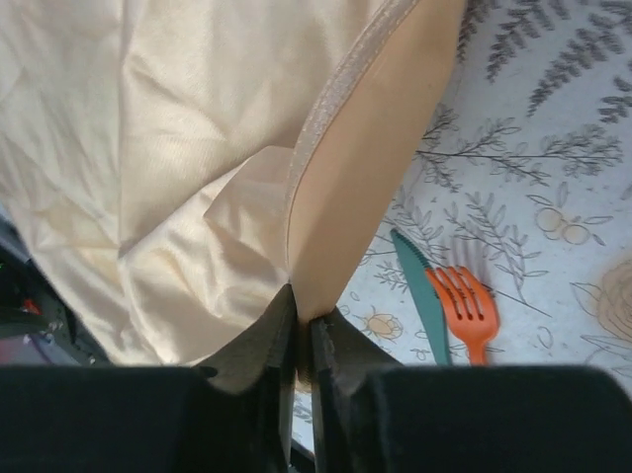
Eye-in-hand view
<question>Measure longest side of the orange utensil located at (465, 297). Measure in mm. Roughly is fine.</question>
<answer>I'd guess 42 millimeters.</answer>
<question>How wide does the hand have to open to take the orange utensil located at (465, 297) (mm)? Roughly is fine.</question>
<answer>I'd put it at 22 millimeters.</answer>
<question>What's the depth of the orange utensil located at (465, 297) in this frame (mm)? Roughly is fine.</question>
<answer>Somewhere near 191 millimeters.</answer>
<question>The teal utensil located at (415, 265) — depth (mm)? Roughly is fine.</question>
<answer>Maybe 197 millimeters.</answer>
